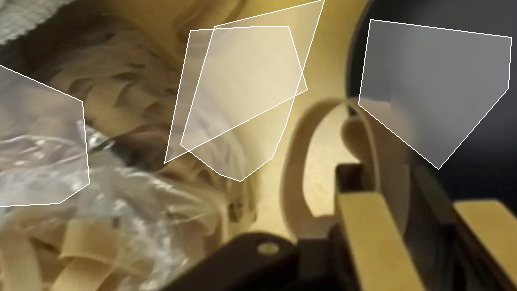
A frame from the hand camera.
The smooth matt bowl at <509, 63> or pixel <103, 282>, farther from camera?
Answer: smooth matt bowl at <509, 63>
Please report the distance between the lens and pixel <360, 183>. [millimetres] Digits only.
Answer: 157
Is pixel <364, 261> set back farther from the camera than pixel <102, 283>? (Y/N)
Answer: N
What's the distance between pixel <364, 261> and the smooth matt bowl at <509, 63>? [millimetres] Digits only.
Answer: 306
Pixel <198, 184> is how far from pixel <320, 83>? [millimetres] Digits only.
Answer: 148
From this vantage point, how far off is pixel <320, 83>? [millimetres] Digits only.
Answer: 396
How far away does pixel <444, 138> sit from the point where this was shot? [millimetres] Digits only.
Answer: 394
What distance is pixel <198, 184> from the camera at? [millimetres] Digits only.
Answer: 275
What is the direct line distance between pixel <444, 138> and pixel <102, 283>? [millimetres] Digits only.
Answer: 249
